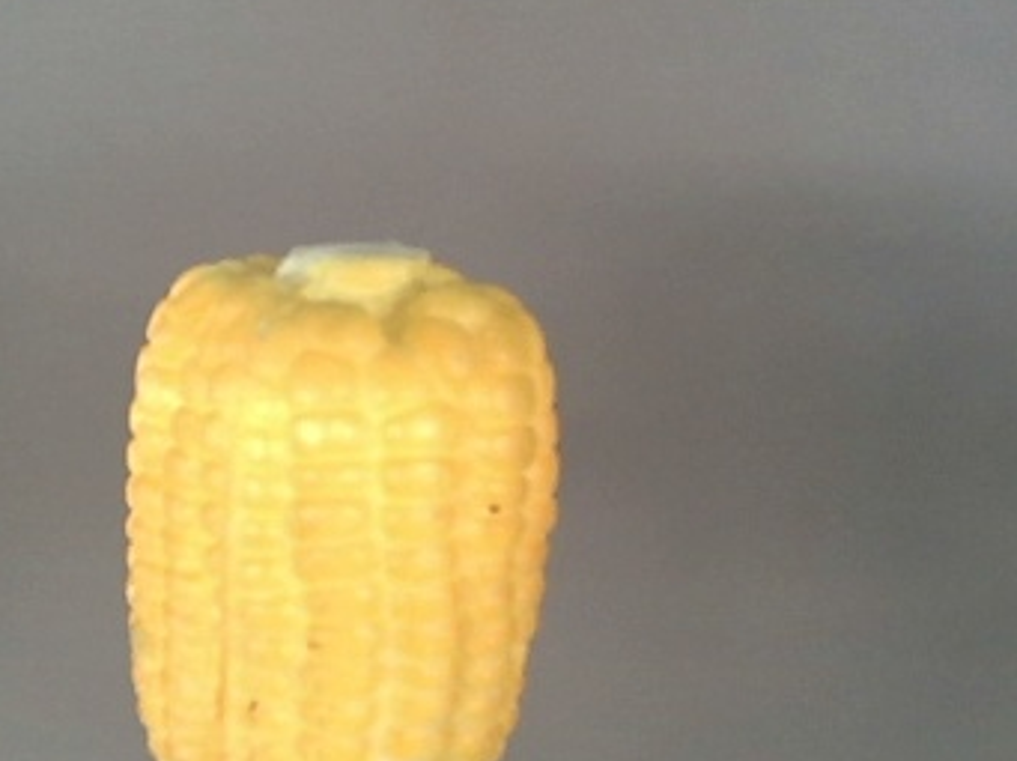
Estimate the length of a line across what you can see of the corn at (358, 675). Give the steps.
Real size ~ 4.5 cm
Opposite edges: (135, 675), (523, 675)
Size in the image = 523 - 135 = 388 px
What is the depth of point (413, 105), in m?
0.449
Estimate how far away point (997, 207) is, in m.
0.460
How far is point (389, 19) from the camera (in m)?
0.439
